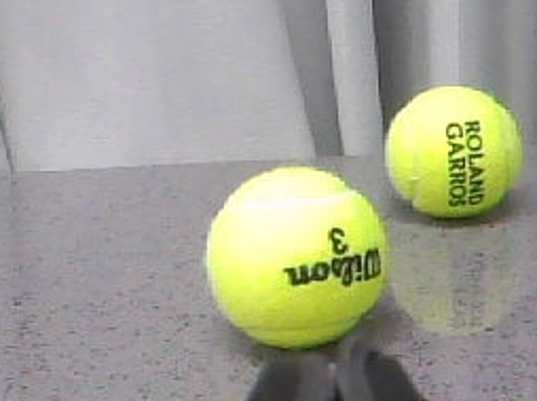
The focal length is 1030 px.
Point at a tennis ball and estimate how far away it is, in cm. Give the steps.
Position in the image: (297, 247)
Edge pixels: (230, 321), (358, 194)
Size in the image = √((358 − 230)² + (321 − 194)²) = 180 px
Real size ≈ 6.7 cm
Distance from the camera = focal length × real size / size in the image = 1030 × 6.7 / 180 = 38.3 cm
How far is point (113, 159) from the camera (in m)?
0.684
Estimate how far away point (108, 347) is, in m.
0.415
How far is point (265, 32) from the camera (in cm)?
64.6
